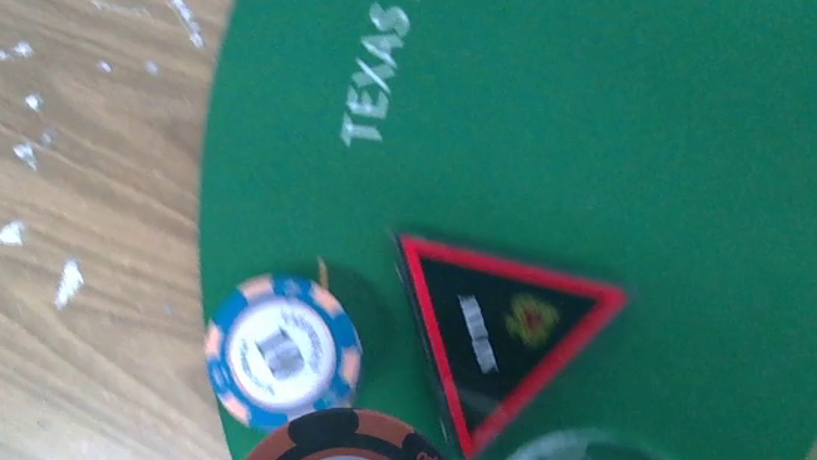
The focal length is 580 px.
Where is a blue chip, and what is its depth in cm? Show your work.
Pixel: (283, 344)
Opposite edges: (209, 371), (353, 325)
Size in the image = √((353 − 209)² + (371 − 325)²) = 151 px
Real size ≈ 4.0 cm
Depth = focal length × real size ÷ size in the image = 580 × 4.0 ÷ 151 = 15.4 cm
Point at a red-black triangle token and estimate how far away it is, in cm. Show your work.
Pixel: (505, 322)
Opposite edges: (404, 235), (551, 380)
Size in the image = √((551 − 404)² + (380 − 235)²) = 206 px
Real size ≈ 5.5 cm
Depth = focal length × real size ÷ size in the image = 580 × 5.5 ÷ 206 = 15.5 cm
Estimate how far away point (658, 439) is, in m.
0.159
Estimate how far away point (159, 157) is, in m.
0.177
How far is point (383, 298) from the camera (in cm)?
16.7
